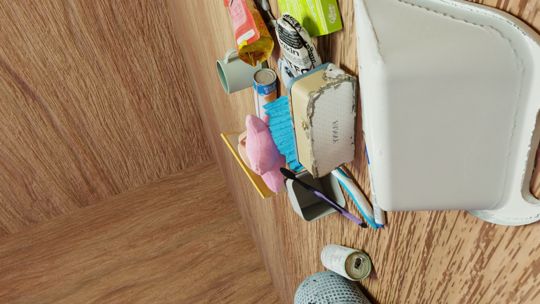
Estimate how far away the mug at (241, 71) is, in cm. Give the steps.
Opposite edges: (219, 79), (266, 63)
Actual size across the line of sight ≈ 11.7 cm
Size in the image = √((266 − 219)² + (79 − 63)²) = 50 px
Focal length ≈ 390 px
Distance from the camera = focal length × actual size / size in the image = 390 × 11.7 / 50 = 91.3 cm
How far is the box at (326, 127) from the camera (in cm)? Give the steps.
Opposite edges: (322, 64), (322, 176)
Actual size across the line of sight ≈ 17.1 cm
Size in the image = 176 − 64 = 112 px
Distance from the camera = focal length × actual size / size in the image = 390 × 17.1 / 112 = 59.5 cm
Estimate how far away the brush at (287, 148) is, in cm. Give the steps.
Opposite edges: (275, 99), (375, 229)
Actual size across the line of sight ≈ 29.7 cm
Size in the image = √((375 − 275)² + (229 − 99)²) = 164 px
Distance from the camera = focal length × actual size / size in the image = 390 × 29.7 / 164 = 70.6 cm
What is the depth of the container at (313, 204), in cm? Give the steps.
Opposite edges: (291, 204), (339, 184)
Actual size across the line of sight ≈ 10.8 cm
Size in the image = √((339 − 291)² + (204 − 184)²) = 52 px
Distance from the camera = focal length × actual size / size in the image = 390 × 10.8 / 52 = 81.0 cm
